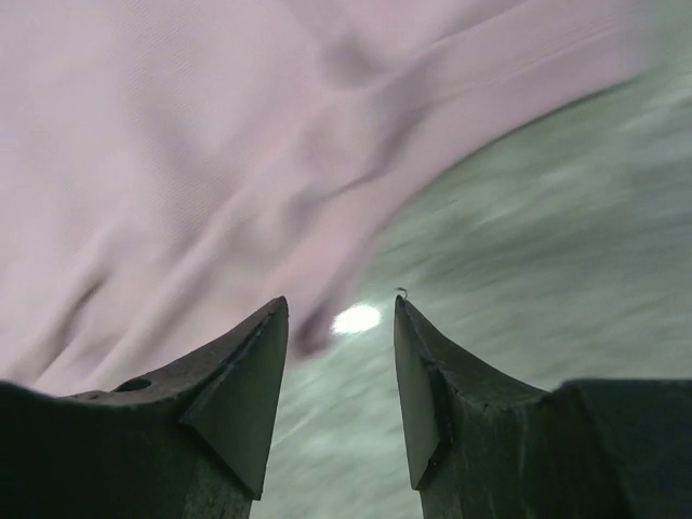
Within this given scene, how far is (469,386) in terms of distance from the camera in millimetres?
75

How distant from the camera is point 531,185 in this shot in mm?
188

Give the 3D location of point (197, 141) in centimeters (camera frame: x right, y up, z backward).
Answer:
(-8.1, 5.9, -21.7)

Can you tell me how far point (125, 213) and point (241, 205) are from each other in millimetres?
70

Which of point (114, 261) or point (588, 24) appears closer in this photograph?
point (588, 24)

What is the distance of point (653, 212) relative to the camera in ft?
0.59

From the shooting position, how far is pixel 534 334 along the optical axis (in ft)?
0.66

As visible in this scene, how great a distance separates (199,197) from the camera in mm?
222

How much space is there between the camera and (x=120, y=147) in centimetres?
22.6

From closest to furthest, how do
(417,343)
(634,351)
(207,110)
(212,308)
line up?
(417,343) < (634,351) < (207,110) < (212,308)

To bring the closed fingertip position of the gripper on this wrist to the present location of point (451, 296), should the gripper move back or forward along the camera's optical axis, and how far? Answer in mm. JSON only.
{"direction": "forward", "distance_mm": 56}

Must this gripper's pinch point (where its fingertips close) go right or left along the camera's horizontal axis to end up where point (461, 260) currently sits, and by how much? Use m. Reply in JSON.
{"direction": "right", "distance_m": 0.055}

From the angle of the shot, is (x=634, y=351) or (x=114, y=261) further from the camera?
(x=114, y=261)

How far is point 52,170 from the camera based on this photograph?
23.8 cm

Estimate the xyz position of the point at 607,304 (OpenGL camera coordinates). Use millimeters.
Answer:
(114, -21, -191)

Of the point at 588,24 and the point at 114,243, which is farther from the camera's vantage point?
the point at 114,243

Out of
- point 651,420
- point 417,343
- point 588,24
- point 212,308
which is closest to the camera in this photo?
point 651,420

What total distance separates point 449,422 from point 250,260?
175 millimetres

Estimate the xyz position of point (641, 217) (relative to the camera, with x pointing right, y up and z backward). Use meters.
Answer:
(0.123, 0.017, -0.181)

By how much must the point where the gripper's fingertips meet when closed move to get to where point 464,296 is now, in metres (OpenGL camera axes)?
(0.058, 0.000, -0.054)

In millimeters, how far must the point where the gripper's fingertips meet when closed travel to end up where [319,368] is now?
89

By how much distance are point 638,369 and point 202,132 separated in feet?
0.78

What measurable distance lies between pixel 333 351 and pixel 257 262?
0.202 ft

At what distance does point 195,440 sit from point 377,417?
172 mm

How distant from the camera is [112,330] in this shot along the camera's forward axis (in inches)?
9.88

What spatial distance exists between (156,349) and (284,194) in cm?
12.3

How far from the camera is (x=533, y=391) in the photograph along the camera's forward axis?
2.85 inches
